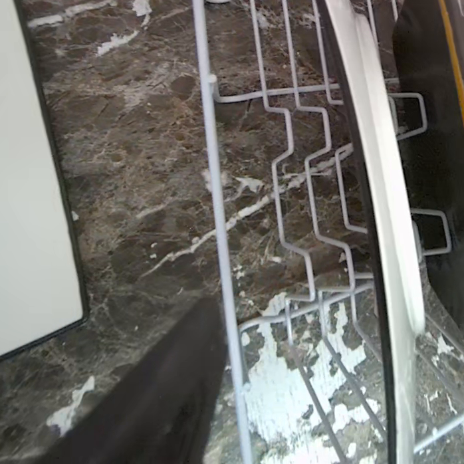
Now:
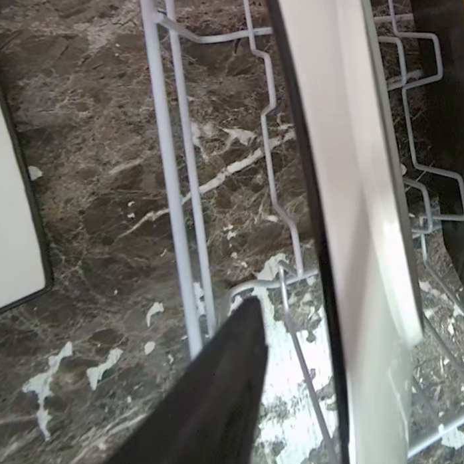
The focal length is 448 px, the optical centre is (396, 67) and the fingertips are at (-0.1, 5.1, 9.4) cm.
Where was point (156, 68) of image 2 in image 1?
[209, 120]
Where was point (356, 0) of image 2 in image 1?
[378, 65]
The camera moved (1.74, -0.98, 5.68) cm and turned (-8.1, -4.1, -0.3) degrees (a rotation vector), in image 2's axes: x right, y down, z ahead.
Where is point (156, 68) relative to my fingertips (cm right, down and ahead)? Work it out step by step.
Match in image 1: (209, 120)
Lens distortion: small
Corrected for the turn = (209, 120) rotated by (8.1, 4.1, 0.3) degrees = (247, 55)
Parallax in x = 247 - 156 = 91 px
Pixels from centre = 247 - 396 = -149 px
Depth = (focal length * move right - pixels from centre * move ahead) / parallax = (448 * 1.74 - (-149) * 5.68) / 91 = (779.52 - (-846.32)) / 91 = 1625.84 / 91 = 17.9 cm
Right of the camera = (x - centre x) * depth / focal length = (156 - 396) * 17.9 / 448 = -9.6 cm
Down from the camera = (y - centre y) * depth / focal length = (68 - 67) * 17.9 / 448 = 0.0 cm
From the fingertips = (right, down, depth) - fingertips = (-9.6, 0.0, 17.9) - (-0.1, 5.1, 9.4) = (-9.5, -5.1, 8.5) cm
If I closed now, would that point be between the fingertips? no
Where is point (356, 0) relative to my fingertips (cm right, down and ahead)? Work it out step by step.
Match in image 1: (378, 65)
Lens distortion: small
Corrected for the turn = (378, 65) rotated by (8.1, 4.1, 0.3) degrees = (410, 1)
Parallax in x = 410 - 356 = 54 px
Pixels from centre = 410 - 396 = 14 px
Depth = (focal length * move right - pixels from centre * move ahead) / parallax = (448 * 1.74 - 14 * 5.68) / 54 = (779.52 - 79.52) / 54 = 700 / 54 = 13.0 cm
Right of the camera = (x - centre x) * depth / focal length = (356 - 396) * 13.0 / 448 = -1.2 cm
Down from the camera = (y - centre y) * depth / focal length = (0 - 67) * 13.0 / 448 = -1.9 cm
From the fingertips = (right, down, depth) - fingertips = (-1.2, -1.9, 13.0) - (-0.1, 5.1, 9.4) = (-1.1, -7.0, 3.6) cm
If I closed now, would that point be between the fingertips? no
